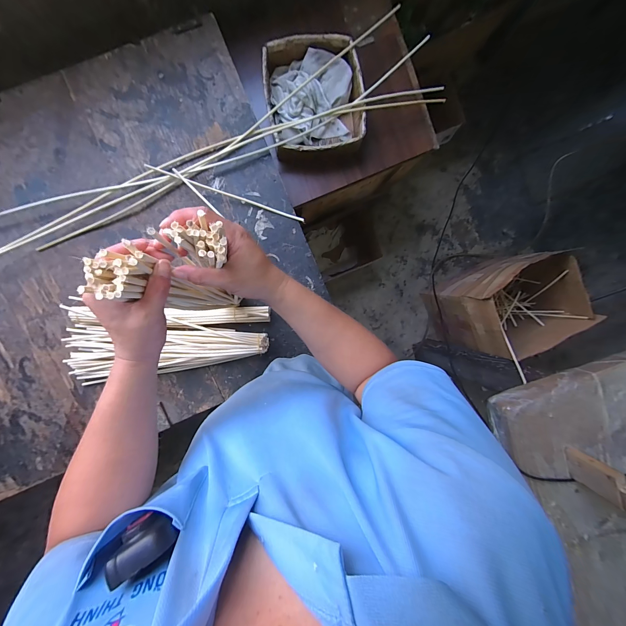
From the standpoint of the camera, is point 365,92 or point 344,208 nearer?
point 365,92

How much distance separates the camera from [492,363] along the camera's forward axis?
3.278ft

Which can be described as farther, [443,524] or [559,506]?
[559,506]

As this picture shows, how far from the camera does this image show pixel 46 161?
0.67 m

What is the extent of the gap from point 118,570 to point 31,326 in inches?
30.55

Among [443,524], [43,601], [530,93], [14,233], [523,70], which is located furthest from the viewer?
[530,93]

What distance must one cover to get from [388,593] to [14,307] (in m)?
0.98

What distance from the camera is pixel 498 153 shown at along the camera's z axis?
1340 millimetres

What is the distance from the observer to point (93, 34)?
732mm

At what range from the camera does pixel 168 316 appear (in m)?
0.69

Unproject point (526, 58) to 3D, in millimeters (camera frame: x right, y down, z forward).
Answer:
(839, -1001, 1085)

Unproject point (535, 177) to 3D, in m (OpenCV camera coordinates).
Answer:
(1.028, -0.628, 1.285)

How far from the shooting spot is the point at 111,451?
0.31m

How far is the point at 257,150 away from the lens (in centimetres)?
70.0

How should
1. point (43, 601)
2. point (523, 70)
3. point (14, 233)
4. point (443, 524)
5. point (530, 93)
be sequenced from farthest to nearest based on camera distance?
point (530, 93) → point (523, 70) → point (14, 233) → point (43, 601) → point (443, 524)

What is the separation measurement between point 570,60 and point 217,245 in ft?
6.26

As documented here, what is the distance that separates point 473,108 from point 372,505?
1.64 m

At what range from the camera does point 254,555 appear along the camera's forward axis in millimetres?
220

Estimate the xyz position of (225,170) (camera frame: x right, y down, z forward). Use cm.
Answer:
(-22.4, -36.5, 70.5)

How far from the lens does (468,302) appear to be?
1.04 metres

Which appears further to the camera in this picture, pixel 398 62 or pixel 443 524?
pixel 398 62

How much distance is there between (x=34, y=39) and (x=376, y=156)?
0.92 metres

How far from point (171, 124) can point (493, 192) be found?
1375 millimetres
